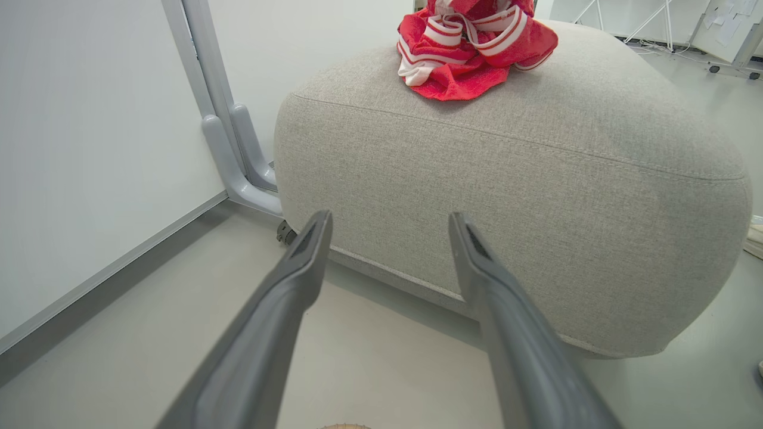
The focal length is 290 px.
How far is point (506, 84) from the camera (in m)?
0.319
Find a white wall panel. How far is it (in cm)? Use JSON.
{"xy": [90, 118], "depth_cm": 38.3}
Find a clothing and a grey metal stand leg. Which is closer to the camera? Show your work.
Clothing: pixel (474, 51), depth ≈ 32.0 cm
Grey metal stand leg: pixel (229, 149), depth ≈ 58.8 cm
Comparison: 32.0 < 58.8
Closer to the camera: clothing
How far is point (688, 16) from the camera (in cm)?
249.8
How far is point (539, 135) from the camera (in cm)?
27.4
